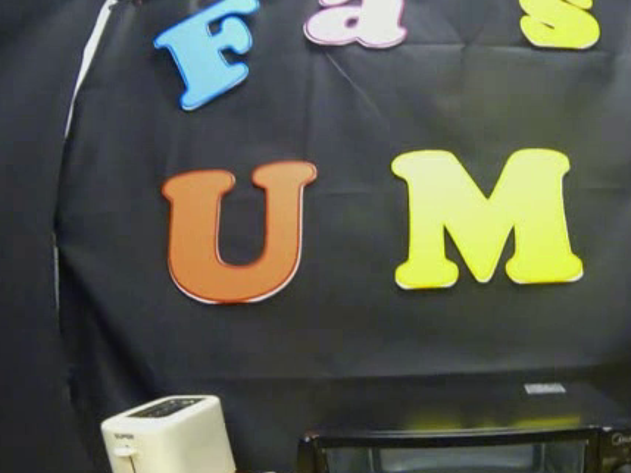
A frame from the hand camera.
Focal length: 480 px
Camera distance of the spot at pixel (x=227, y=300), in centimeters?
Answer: 84.3 cm
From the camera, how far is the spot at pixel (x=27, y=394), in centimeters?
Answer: 71.5 cm
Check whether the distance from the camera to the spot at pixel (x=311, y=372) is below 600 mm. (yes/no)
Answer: no
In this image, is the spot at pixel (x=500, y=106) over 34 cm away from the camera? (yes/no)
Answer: yes
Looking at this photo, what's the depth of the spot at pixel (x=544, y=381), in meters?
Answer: 0.684 m
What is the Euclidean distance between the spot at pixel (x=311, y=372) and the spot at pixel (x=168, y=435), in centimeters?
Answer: 30.8 cm
